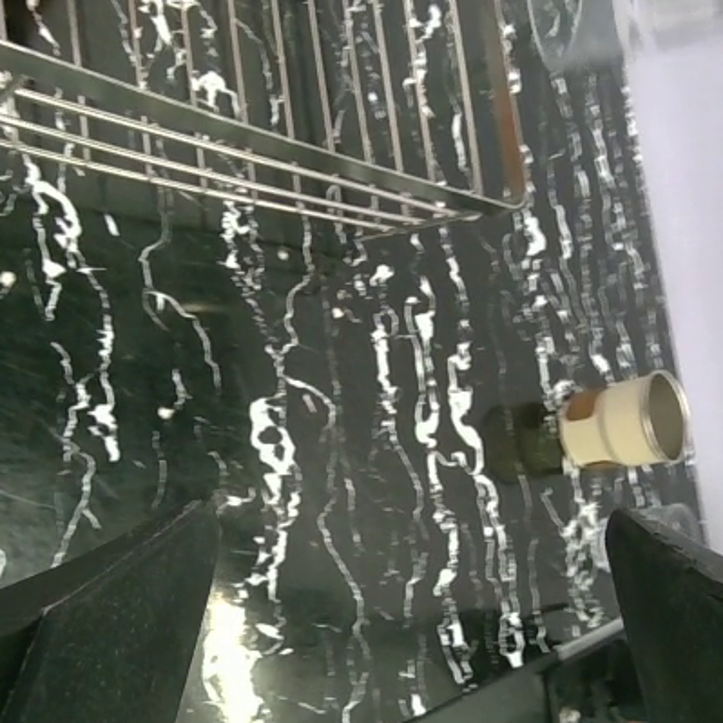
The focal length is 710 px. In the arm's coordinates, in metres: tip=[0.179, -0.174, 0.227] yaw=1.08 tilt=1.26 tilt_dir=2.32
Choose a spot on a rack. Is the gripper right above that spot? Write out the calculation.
Rack: pixel (263, 104)
Going straight down, the gripper lands at: (43, 570)
Offset right in the image ≈ 0.085 m
Offset up in the image ≈ 0.282 m
Image right, in the arm's axes = (cos(yaw), sin(yaw)) = (cos(1.08), sin(1.08)) = (0.471, 0.882)
Image up, in the arm's axes = (-sin(yaw), cos(yaw)) = (-0.882, 0.471)
Move = offset right · image right + offset up · image up = 0.085 · (0.471, 0.882) + 0.282 · (-0.882, 0.471) = (-0.209, 0.208) m
Goal = tip + move = (0.179, -0.174) + (-0.209, 0.208) = (-0.030, 0.034) m
Length of the move = √((-0.209)² + 0.208²) = 0.295 m
Lined up (within 0.02 m)? 0.295 ≥ 0.02, so no
